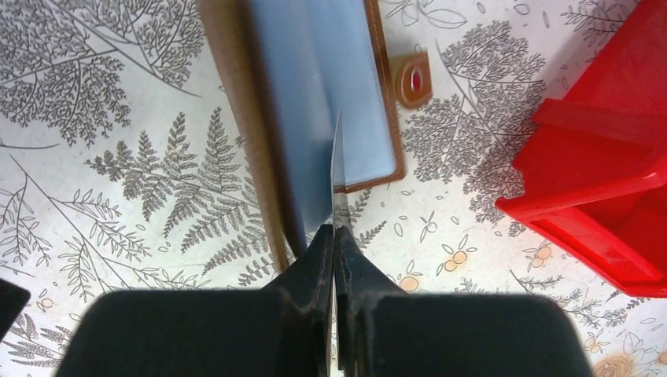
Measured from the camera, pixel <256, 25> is 152 mm away.
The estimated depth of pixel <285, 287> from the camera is 82 mm.
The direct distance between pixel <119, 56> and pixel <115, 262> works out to 109 mm.
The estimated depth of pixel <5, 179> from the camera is 163 mm.
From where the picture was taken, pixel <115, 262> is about 186 mm away.
